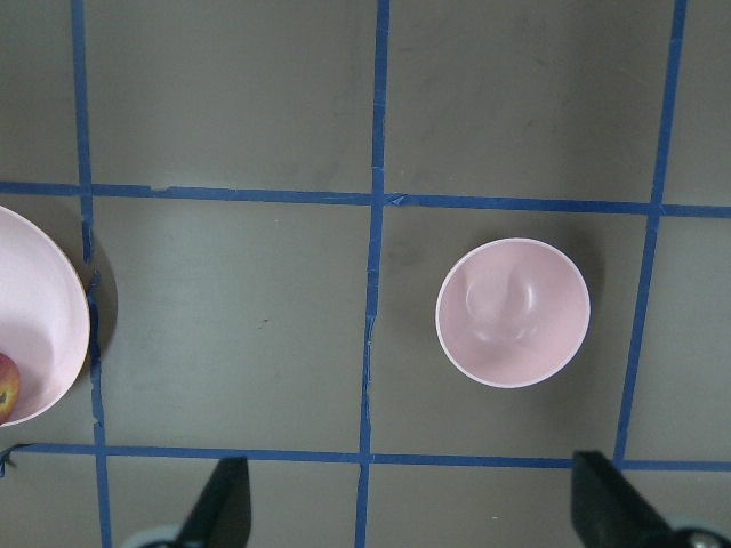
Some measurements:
Prompt: Quick check: is the hand left or right of the apple in the frame?
Response: right

Prompt: Should the robot move its gripper left or right to get away from the bowl at <514, 307>?
Response: left

Prompt: Quick check: if the gripper pushes 200 mm straight ahead, do the fingertips stop short of the bowl at <514, 307>? Write 1 for yes and 0 for no.
Response: 1

Prompt: Would the fingertips end up beyond the apple if the gripper moved forward exactly 500 mm? Write 1 for yes and 0 for no.
Response: 1

